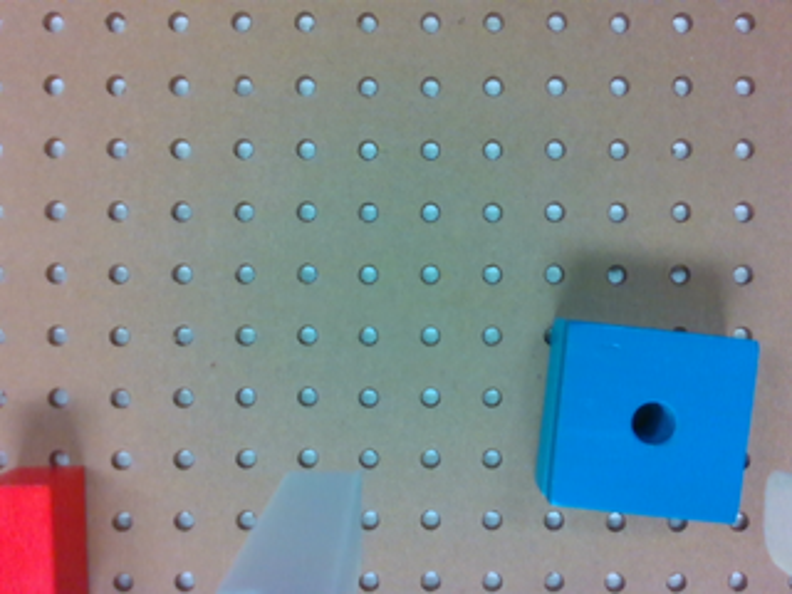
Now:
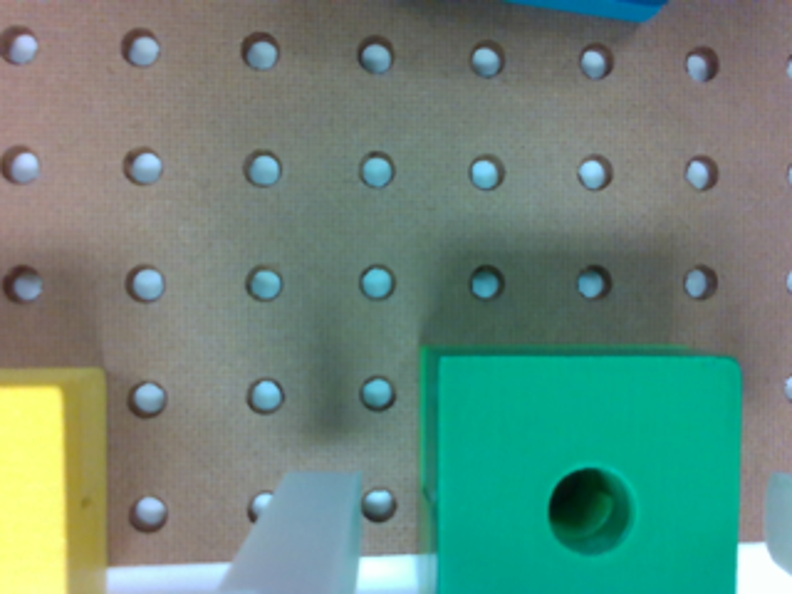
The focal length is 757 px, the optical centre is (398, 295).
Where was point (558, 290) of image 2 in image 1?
out of view
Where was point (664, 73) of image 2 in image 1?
[718, 527]
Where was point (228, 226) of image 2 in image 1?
out of view
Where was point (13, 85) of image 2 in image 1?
[367, 540]
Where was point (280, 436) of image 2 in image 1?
out of view
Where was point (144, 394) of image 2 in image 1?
out of view
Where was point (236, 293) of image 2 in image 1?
out of view
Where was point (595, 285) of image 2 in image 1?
out of view
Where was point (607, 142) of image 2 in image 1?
[685, 565]
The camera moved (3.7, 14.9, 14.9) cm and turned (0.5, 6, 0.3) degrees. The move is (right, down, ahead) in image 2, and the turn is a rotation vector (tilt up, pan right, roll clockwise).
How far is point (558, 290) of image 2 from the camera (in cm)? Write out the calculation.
Same point in image 1: out of view, so can't triangulate
Estimated depth ≈ 17.6 cm
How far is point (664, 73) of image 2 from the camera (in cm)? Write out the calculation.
Same point in image 1: (718, 527)
Lens distortion: small
Without the rotation = (718, 527) rotated by (-0.5, -6, -0.3) degrees = (630, 524)
Disparity in y = 524 - 73 = 451 px
Pixels from centre = 524 - 295 = 229 px
Depth = (focal length × move down - pixels from centre × move ahead) / disparity = (757 × 14.9 - 229 × 14.9) / 451 = (11279.3 - 3412.1) / 451 = 7867.2 / 451 = 17.4 cm
